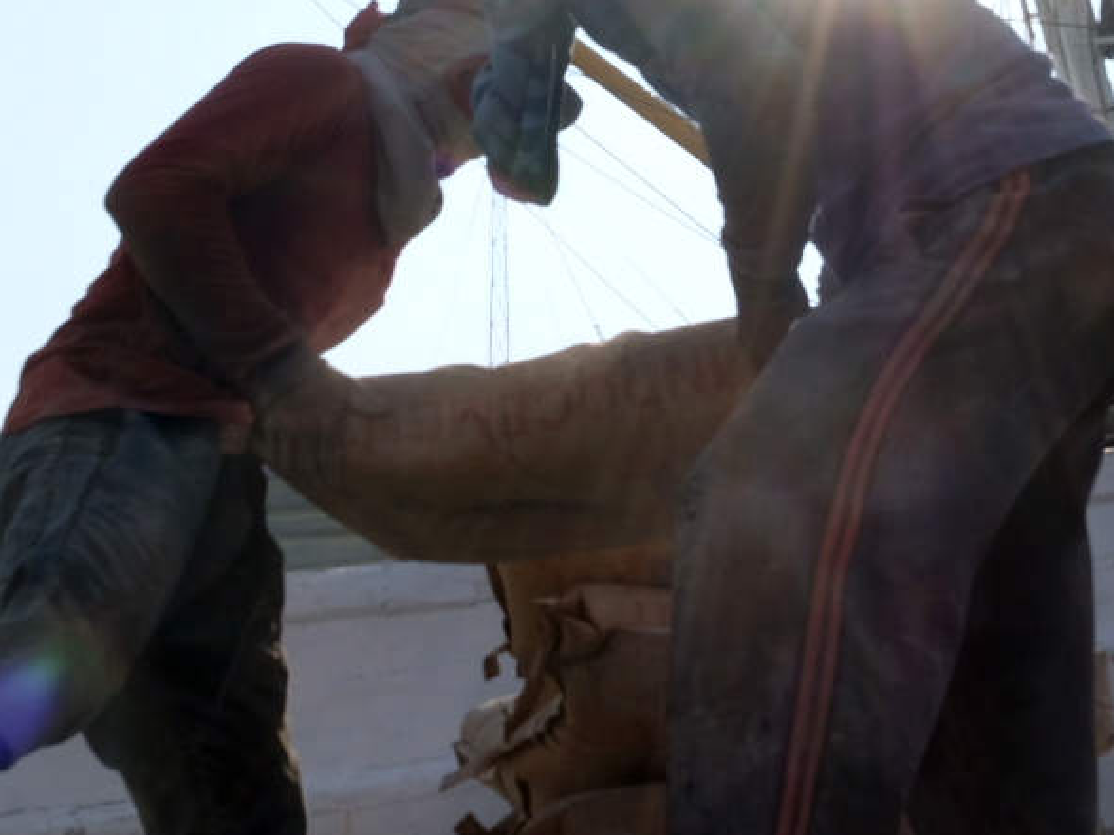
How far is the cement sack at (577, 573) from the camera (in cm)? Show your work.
Opposite edges: (493, 590), (671, 558)
Actual span: about 26.8 cm
Apparent span = sqrt((671 - 493)^2 + (590 - 558)^2) = 181 px
Focal length: about 2270 px
Depth = focal length * actual span / apparent span = 2270 * 26.8 / 181 = 336.1 cm
